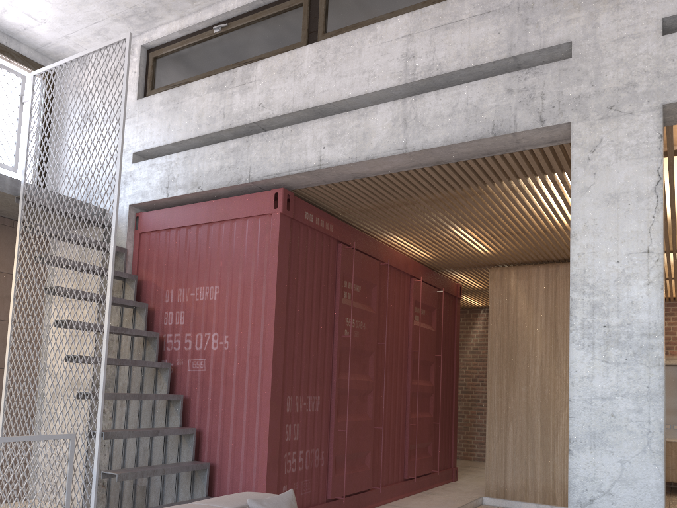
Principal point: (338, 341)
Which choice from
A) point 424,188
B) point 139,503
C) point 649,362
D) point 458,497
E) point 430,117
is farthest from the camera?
point 458,497

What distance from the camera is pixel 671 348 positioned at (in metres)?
10.3

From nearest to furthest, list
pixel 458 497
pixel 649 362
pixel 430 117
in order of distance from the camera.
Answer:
pixel 649 362 < pixel 430 117 < pixel 458 497

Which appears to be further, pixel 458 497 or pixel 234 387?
pixel 458 497

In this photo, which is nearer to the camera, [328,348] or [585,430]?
[585,430]

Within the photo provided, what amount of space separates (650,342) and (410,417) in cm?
426

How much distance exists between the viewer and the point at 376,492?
6703 mm

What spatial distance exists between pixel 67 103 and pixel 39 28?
81cm

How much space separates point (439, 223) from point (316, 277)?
155 cm

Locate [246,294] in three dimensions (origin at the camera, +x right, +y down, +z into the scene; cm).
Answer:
(-83, -42, 525)

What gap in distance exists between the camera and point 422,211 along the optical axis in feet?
19.3

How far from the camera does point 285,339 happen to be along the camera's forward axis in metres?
5.24

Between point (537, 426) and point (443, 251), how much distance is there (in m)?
2.55

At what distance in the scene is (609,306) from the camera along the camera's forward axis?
359cm

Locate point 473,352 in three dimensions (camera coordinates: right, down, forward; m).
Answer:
(2.80, 0.24, 12.08)

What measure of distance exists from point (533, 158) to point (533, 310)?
3.51 m

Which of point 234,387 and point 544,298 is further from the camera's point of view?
point 544,298

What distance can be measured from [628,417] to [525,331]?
169 inches

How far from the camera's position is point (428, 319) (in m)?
8.16

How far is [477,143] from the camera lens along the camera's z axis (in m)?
4.20

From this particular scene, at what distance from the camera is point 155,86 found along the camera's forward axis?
614 centimetres

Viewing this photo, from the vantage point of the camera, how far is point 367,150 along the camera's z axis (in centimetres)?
460

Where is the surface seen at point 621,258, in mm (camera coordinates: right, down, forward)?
(1749, -510, 3587)
